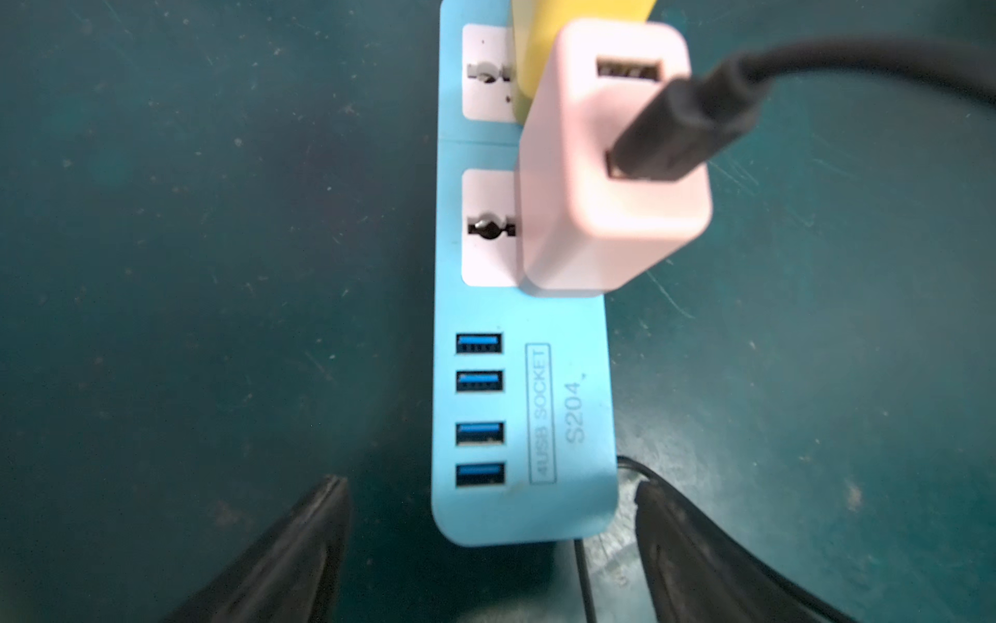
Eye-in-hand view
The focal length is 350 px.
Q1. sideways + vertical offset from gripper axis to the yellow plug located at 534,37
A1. right: 0.010 meters, up: 0.104 meters

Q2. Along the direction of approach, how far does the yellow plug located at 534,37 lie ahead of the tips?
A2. around 0.041 meters

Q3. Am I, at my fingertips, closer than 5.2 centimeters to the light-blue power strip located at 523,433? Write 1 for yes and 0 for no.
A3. 1

